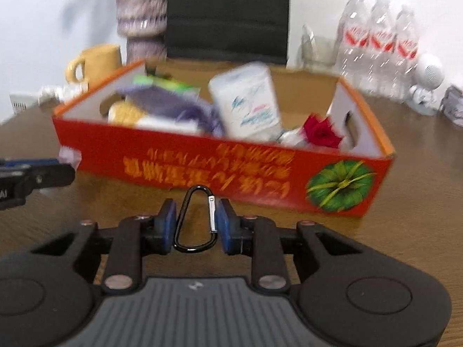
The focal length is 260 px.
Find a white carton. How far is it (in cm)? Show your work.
Pixel: (245, 104)
Endpoints: (219, 113), (276, 98)
Size in the image = √((276 − 219)² + (113 − 98)²) = 59 px
Actual size ≈ 6.5 cm
Depth = focal length × actual size / size in the image = 260 × 6.5 / 59 = 28.6 cm
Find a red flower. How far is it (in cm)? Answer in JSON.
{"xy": [323, 133], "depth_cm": 25.4}
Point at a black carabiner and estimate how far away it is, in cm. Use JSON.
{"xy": [196, 222], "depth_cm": 21.8}
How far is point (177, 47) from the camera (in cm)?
53.2
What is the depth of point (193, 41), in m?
0.514
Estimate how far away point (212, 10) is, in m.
0.470
